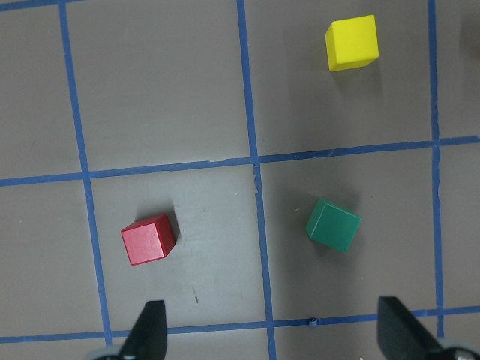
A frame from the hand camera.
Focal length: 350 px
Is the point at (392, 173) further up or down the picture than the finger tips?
up
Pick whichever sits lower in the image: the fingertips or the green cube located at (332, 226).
the fingertips
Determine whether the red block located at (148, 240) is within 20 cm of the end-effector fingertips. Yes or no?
no
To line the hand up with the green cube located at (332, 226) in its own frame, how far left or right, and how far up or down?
10.0 cm right, 2.8 cm down
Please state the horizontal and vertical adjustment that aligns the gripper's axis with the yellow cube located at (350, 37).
11.6 cm right, 20.0 cm up
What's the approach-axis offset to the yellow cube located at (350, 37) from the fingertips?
27.1 cm
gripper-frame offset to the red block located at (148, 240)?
13.3 cm left, 4.9 cm down, 28.4 cm forward
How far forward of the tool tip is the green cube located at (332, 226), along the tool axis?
27.1 cm
